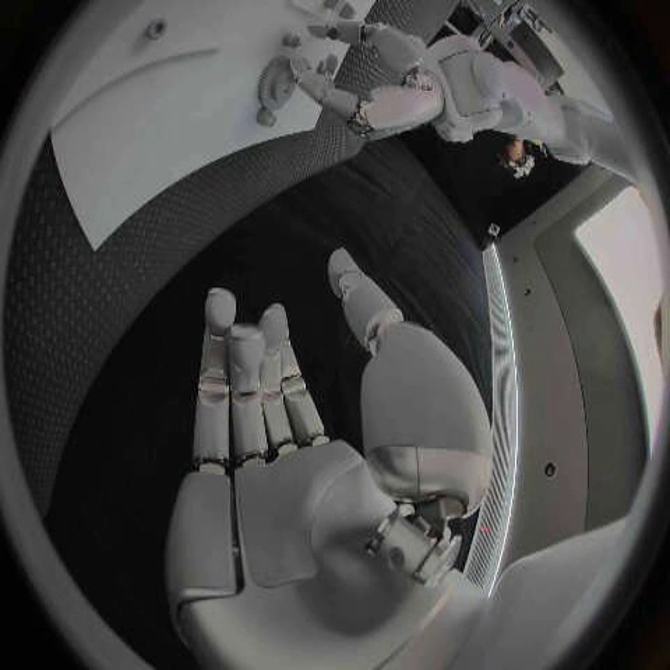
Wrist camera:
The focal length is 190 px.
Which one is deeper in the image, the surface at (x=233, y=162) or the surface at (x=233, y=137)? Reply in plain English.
Ranking the surface at (x=233, y=137) and the surface at (x=233, y=162) by depth, the farther comes out as the surface at (x=233, y=162).

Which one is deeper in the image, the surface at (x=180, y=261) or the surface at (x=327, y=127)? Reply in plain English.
Ranking the surface at (x=327, y=127) and the surface at (x=180, y=261) by depth, the farther comes out as the surface at (x=327, y=127).

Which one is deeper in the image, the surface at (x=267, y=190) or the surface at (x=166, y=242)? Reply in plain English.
Ranking the surface at (x=166, y=242) and the surface at (x=267, y=190) by depth, the farther comes out as the surface at (x=267, y=190).

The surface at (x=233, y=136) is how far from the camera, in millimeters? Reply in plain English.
The surface at (x=233, y=136) sits 165 millimeters from the camera.

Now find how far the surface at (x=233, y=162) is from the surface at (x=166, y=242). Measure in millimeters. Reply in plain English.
The straight-line distance between the surface at (x=166, y=242) and the surface at (x=233, y=162) is 127 millimeters.

